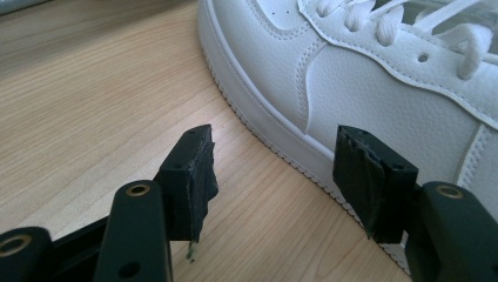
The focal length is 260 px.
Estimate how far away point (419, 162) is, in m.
0.11
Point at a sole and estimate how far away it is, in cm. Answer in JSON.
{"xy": [293, 145], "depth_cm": 14.6}
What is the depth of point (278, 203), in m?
0.15
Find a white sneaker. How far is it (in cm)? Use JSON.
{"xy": [322, 65], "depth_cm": 12.3}
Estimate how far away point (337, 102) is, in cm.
12.3
